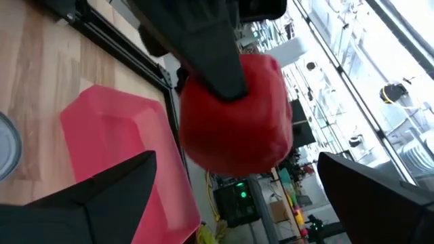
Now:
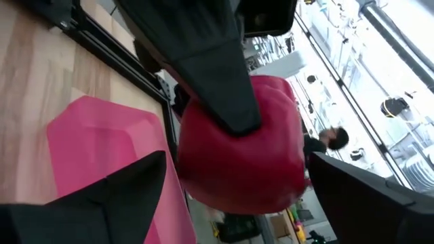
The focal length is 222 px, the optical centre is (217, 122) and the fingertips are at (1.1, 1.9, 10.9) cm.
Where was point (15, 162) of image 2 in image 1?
[37, 145]
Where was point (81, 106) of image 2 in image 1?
[91, 94]
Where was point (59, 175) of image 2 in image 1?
[75, 159]
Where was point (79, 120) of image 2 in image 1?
[90, 108]
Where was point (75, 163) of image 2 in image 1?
[90, 147]
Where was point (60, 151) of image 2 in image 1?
[74, 137]
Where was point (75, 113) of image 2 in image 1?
[86, 101]
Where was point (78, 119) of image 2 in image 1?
[89, 107]
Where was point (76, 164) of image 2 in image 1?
[91, 148]
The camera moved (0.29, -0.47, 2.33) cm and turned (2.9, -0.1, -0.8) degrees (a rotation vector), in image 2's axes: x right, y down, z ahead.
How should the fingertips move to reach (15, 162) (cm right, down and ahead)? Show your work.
Match in image 1: (37, 145)
Lens distortion: small
Corrected for the turn = (37, 145) rotated by (-2.9, 0.1, 0.8) degrees = (36, 154)
Shift in x = 36 - 15 = 21 px
Pixels from centre = 36 - 217 = -181 px
Depth = (focal length * move right - pixels from centre * move ahead) / shift = (222 * 0.29 - (-181) * 2.33) / 21 = (64.38 - (-421.73)) / 21 = 486.11 / 21 = 23.1 cm
Right of the camera ~ -21.3 cm
Down from the camera ~ 4.2 cm
Offset = (right, down, depth) - fingertips = (-21.3, 4.2, 23.1) - (1.1, 1.9, 10.9) = (-22.4, 2.3, 12.2) cm
If I closed now, would that point be between the fingertips? no
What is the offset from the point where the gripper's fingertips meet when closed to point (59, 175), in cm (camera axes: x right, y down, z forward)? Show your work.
Match in image 1: (75, 159)
Lens distortion: small
Corrected for the turn = (75, 159) rotated by (-2.9, 0.1, 0.8) degrees = (74, 169)
Shift in x = 74 - 59 = 15 px
Pixels from centre = 74 - 217 = -143 px
Depth = (focal length * move right - pixels from centre * move ahead) / shift = (222 * 0.29 - (-143) * 2.33) / 15 = (64.38 - (-333.19)) / 15 = 397.57 / 15 = 26.5 cm
Right of the camera ~ -19.1 cm
Down from the camera ~ 6.4 cm
Offset = (right, down, depth) - fingertips = (-19.1, 6.4, 26.5) - (1.1, 1.9, 10.9) = (-20.2, 4.5, 15.6) cm
If I closed now, would that point be between the fingertips? no
